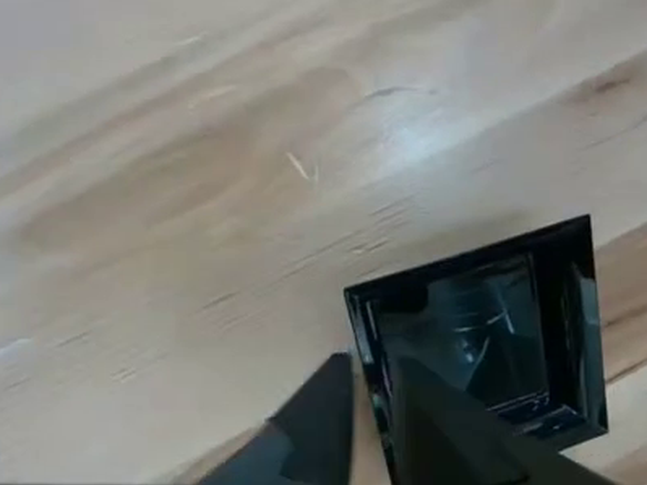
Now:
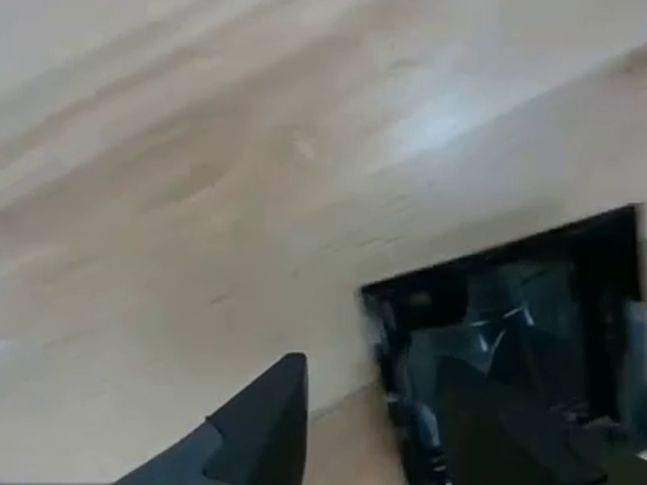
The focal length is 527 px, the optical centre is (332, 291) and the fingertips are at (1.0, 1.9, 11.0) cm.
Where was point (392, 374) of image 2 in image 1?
[375, 367]
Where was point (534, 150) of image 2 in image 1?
[501, 167]
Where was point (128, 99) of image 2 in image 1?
[141, 125]
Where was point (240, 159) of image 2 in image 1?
[240, 177]
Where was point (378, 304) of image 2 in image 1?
[361, 303]
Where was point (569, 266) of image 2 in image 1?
[532, 270]
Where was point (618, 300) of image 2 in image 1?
[575, 302]
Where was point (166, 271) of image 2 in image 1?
[172, 276]
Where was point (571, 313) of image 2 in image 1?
[534, 313]
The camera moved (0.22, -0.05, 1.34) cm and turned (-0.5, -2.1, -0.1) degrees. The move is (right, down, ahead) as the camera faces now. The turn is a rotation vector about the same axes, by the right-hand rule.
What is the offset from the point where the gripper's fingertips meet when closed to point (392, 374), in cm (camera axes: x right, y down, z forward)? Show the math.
Same point in image 1: (375, 367)
Lens distortion: small
With the camera's turn undone = (375, 367) rotated by (0.5, 2.1, 0.1) degrees = (394, 363)
Disparity in y = 363 - 374 = -11 px
Pixels from centre = 363 - 291 = 72 px
Depth = (focal length × move down - pixels from centre × move ahead) / disparity = (527 × (-0.05) - 72 × 1.34) / (-11) = (-26.35 - 96.48) / (-11) = -122.83 / (-11) = 11.2 cm
Right of the camera = (x - centre x) × depth / focal length = (392 - 332) × 11.2 / 527 = 1.3 cm
Down from the camera = (y - centre y) × depth / focal length = (374 - 291) × 11.2 / 527 = 1.8 cm
From the fingertips = (right, down, depth) - fingertips = (1.3, 1.8, 11.2) - (1.0, 1.9, 11.0) = (0.3, -0.1, 0.2) cm
Is that point where the fingertips would close? yes
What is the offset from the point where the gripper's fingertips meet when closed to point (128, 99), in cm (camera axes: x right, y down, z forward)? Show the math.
Same point in image 1: (141, 125)
Lens distortion: small
With the camera's turn undone = (141, 125) rotated by (0.5, 2.1, 0.1) degrees = (162, 122)
Disparity in x = 162 - 128 = 34 px
Pixels from centre = 162 - 332 = -170 px
Depth = (focal length × move right - pixels from centre × move ahead) / disparity = (527 × 0.22 - (-170) × 1.34) / 34 = (115.94 - (-227.8)) / 34 = 343.74 / 34 = 10.1 cm
Right of the camera = (x - centre x) × depth / focal length = (128 - 332) × 10.1 / 527 = -3.9 cm
Down from the camera = (y - centre y) × depth / focal length = (99 - 291) × 10.1 / 527 = -3.7 cm
From the fingertips = (right, down, depth) - fingertips = (-3.9, -3.7, 10.1) - (1.0, 1.9, 11.0) = (-4.9, -5.6, -0.9) cm
Is that point where the fingertips would close? no
